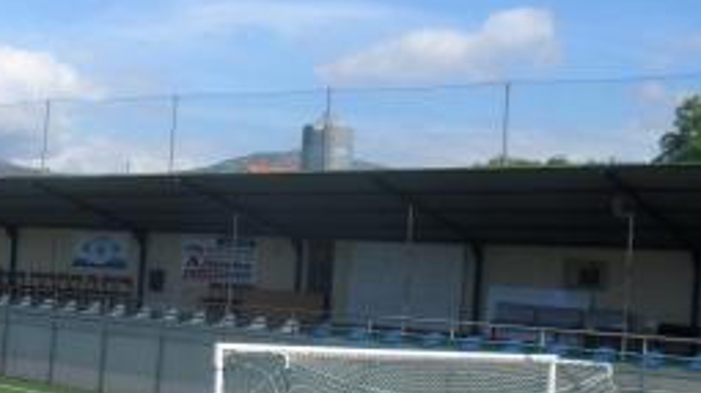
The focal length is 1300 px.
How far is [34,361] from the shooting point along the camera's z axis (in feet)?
101

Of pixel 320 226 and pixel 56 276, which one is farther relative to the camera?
pixel 56 276

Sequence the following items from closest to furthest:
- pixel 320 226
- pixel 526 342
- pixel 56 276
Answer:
1. pixel 526 342
2. pixel 320 226
3. pixel 56 276

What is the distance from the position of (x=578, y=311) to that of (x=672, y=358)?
6835 mm

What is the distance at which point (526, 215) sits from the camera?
2791 cm

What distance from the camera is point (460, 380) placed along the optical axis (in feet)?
68.2

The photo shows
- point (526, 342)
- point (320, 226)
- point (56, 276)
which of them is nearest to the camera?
point (526, 342)

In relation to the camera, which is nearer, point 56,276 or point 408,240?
point 408,240

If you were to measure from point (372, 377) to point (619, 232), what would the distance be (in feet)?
30.3

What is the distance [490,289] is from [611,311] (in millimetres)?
3162

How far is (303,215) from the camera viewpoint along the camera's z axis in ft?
103

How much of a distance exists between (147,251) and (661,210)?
1735cm

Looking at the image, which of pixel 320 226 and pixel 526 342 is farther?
pixel 320 226

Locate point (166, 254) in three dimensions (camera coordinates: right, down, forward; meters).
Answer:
(-5.40, 1.69, 37.74)

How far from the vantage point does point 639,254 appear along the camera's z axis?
1169 inches

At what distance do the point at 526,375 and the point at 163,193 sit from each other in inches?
654

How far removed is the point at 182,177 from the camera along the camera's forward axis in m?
30.5

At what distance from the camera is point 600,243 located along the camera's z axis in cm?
2919

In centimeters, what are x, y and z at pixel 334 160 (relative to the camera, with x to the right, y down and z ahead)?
(-37, -76, 2809)

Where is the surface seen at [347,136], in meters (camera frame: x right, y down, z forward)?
(-0.07, -1.28, 27.87)

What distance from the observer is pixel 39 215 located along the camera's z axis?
38424 mm

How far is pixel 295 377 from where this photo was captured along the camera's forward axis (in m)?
14.6

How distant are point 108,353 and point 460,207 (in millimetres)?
8589
